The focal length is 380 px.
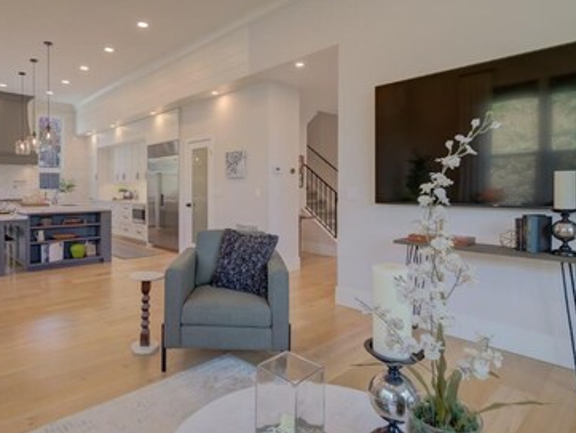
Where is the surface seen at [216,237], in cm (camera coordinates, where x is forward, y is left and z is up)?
(295, 59, -16)

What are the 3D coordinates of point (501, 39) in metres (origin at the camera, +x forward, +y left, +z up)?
(3.16, -1.57, 1.34)

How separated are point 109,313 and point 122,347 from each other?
2.78 feet

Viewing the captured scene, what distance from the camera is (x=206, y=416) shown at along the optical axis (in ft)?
4.30

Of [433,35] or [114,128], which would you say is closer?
[433,35]

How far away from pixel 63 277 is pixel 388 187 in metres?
4.23

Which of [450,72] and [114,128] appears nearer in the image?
[450,72]

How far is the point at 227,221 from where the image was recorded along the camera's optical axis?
19.9 ft

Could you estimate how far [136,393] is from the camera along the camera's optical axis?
7.04ft

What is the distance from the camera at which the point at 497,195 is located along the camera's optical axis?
122 inches

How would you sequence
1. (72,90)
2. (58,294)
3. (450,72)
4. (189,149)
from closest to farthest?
(450,72), (58,294), (189,149), (72,90)

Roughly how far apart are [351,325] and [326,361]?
32.3 inches

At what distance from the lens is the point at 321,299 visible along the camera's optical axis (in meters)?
4.29

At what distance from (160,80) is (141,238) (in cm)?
340

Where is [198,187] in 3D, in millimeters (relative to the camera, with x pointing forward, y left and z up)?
(6551, 1619, 499)

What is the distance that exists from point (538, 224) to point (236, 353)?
2.23m

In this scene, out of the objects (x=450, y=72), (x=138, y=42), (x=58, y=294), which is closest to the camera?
(x=450, y=72)

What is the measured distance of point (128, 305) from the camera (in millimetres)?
3726

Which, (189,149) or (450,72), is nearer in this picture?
(450,72)

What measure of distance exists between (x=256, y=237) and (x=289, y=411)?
1841 millimetres

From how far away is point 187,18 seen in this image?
16.2 ft

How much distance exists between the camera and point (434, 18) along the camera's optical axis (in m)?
3.47

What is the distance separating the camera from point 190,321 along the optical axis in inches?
94.0
